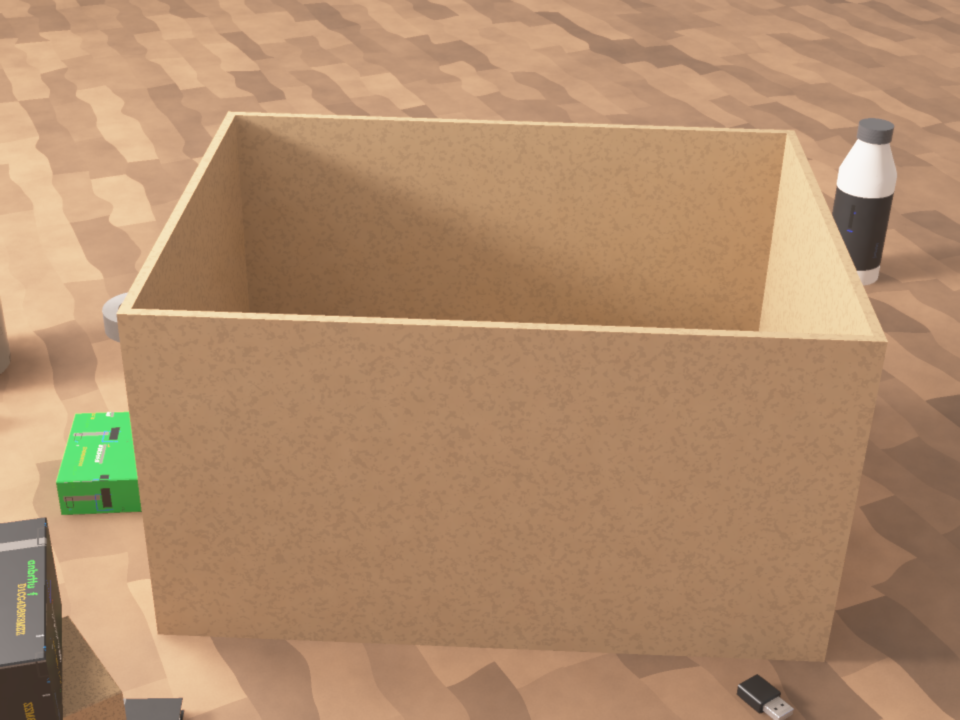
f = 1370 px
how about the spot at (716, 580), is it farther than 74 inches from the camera no
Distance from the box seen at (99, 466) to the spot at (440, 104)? Roughly 32.3 inches in a straight line.
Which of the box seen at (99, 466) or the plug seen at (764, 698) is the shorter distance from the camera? That's the plug.
